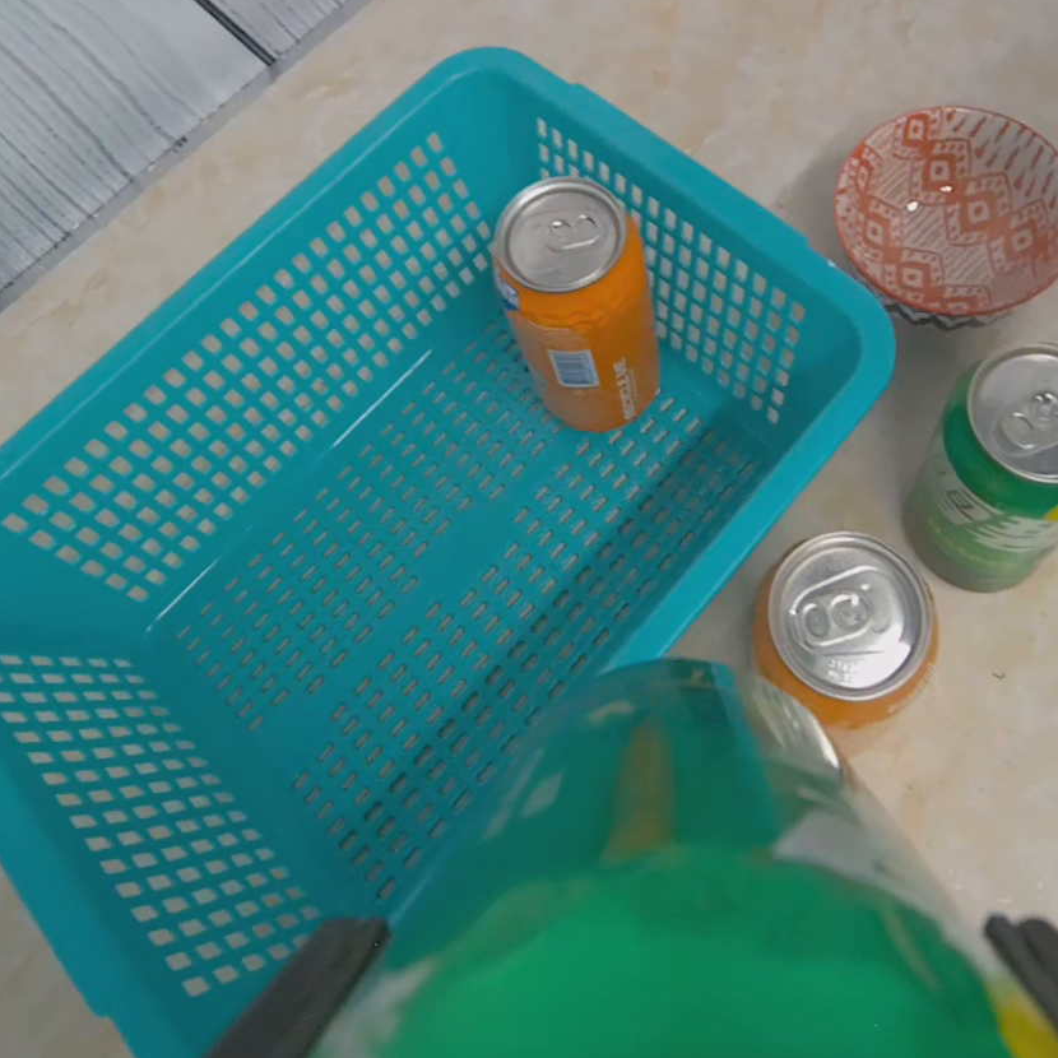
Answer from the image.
<question>how wide would u say the orange can @ <566, 237> is
Answer in centimetres.</question>
<answer>5.9 centimetres</answer>
<question>Estimate the physical length of the orange can @ <566, 237> from the picture. Answer in centimetres.</question>
<answer>11.6 centimetres</answer>
<question>Any idea how far the turquoise basket @ <242, 609> is from the orange can @ <566, 237>? Answer in centimetres.</question>
<answer>23.8 centimetres</answer>
<question>Which is further off, the orange can @ <566, 237> or the turquoise basket @ <242, 609>?</question>
<answer>The turquoise basket</answer>
<question>the depth at the green can @ <1025, 455>? Answer in centimetres.</question>
<answer>30.0 centimetres</answer>
